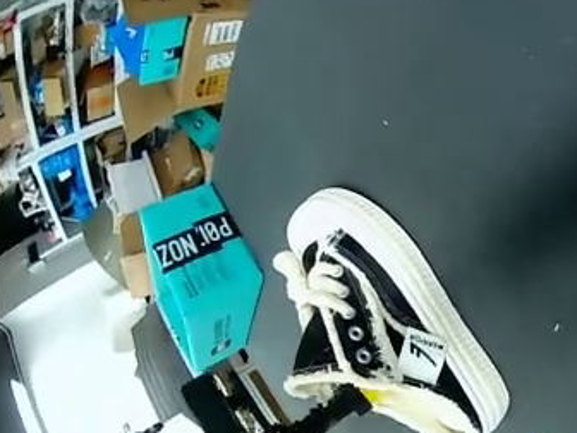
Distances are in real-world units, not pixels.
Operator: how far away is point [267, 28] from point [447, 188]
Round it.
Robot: About 29 cm, straight-line.
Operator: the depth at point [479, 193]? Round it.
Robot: It's about 21 cm away.
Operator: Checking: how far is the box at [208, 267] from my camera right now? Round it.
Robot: Approximately 57 cm.
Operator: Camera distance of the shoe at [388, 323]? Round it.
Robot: I'd estimate 25 cm.
